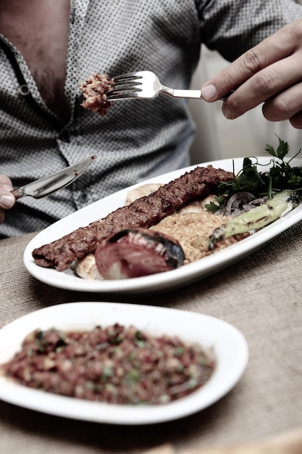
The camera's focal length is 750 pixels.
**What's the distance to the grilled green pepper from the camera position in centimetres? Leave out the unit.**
77.7

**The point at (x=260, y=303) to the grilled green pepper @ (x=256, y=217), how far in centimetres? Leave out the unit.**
11.2

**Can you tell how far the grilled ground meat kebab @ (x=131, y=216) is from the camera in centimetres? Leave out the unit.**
82.7

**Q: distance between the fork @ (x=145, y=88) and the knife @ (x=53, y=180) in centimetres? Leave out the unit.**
16.0

